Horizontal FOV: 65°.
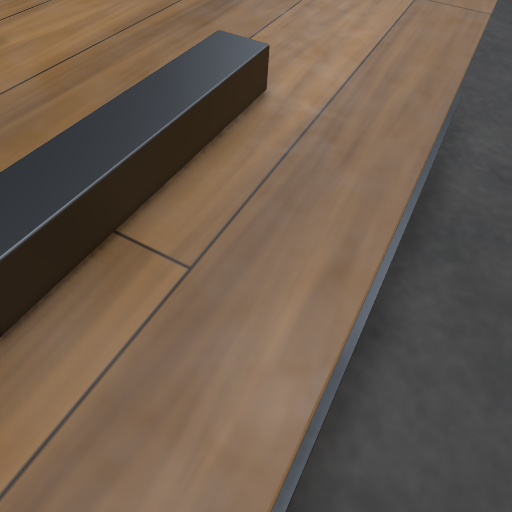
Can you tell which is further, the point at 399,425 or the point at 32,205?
the point at 399,425

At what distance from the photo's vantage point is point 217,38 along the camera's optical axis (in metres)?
0.329

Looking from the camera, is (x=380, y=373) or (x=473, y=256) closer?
(x=380, y=373)

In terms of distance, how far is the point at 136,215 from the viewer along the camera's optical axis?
10.00 inches

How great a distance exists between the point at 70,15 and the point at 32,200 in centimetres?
34.8

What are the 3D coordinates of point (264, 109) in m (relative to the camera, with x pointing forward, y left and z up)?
(0.338, -0.007, 0.124)

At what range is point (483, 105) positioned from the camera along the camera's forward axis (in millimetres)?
2032

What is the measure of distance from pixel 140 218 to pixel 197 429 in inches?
5.31

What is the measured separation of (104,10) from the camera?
45.3 centimetres

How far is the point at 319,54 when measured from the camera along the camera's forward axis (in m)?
0.408

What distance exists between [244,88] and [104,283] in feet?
0.633

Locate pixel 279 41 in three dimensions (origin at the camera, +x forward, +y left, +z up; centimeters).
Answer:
(42.3, -2.5, 22.7)

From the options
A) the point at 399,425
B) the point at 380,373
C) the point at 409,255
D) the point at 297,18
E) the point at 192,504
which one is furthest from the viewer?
the point at 409,255

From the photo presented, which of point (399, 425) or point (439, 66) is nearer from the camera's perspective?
point (439, 66)

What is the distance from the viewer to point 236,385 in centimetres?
18.8

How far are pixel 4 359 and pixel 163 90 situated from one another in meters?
0.191

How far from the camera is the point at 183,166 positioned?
0.933ft

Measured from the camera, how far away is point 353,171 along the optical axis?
29.1cm

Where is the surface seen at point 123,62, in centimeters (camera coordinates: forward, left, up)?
(37.9, 12.5, 18.3)

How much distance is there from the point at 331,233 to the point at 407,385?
979 mm

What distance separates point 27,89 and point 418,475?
1067 mm

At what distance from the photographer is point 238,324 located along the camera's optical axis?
20.8cm

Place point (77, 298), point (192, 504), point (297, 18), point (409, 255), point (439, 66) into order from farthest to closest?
point (409, 255), point (297, 18), point (439, 66), point (77, 298), point (192, 504)
